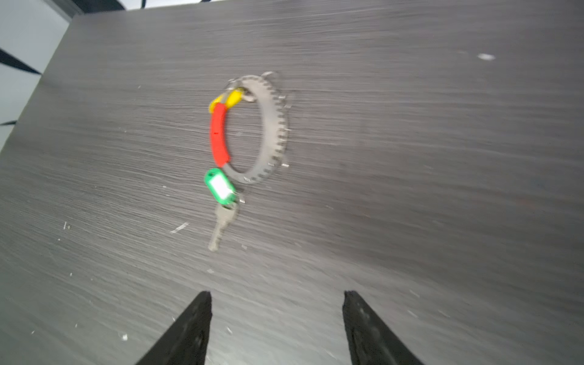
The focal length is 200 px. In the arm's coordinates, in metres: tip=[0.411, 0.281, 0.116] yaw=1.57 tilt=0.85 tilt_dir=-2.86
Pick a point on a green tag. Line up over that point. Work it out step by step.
Green tag: at (220, 188)
Where the gripper would land: (309, 281)
Error right in the image ≈ -0.094 m
Error up in the image ≈ 0.089 m
Image right, in the arm's axes = (cos(yaw), sin(yaw)) = (cos(1.57), sin(1.57)) = (0.001, 1.000)
Image up, in the arm's axes = (-sin(yaw), cos(yaw)) = (-1.000, 0.001)
Move = error right · image right + error up · image up = -0.094 · (0.001, 1.000) + 0.089 · (-1.000, 0.001) = (-0.089, -0.094) m
Target = tip + move = (0.411, 0.281) + (-0.089, -0.094) = (0.322, 0.187) m
Length of the move = √((-0.089)² + (-0.094)²) = 0.129 m
Lined up before moving (within 0.02 m)? 0.129 ≥ 0.02, so no
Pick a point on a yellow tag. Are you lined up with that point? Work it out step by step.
Yellow tag: at (234, 96)
Where the gripper would land: (309, 281)
Error right in the image ≈ -0.084 m
Error up in the image ≈ 0.205 m
Image right, in the arm's axes = (cos(yaw), sin(yaw)) = (cos(1.57), sin(1.57)) = (0.001, 1.000)
Image up, in the arm's axes = (-sin(yaw), cos(yaw)) = (-1.000, 0.001)
Move = error right · image right + error up · image up = -0.084 · (0.001, 1.000) + 0.205 · (-1.000, 0.001) = (-0.205, -0.084) m
Target = tip + move = (0.411, 0.281) + (-0.205, -0.084) = (0.206, 0.197) m
Length of the move = √((-0.205)² + (-0.084)²) = 0.222 m
Lined up (within 0.02 m)? 0.222 ≥ 0.02, so no
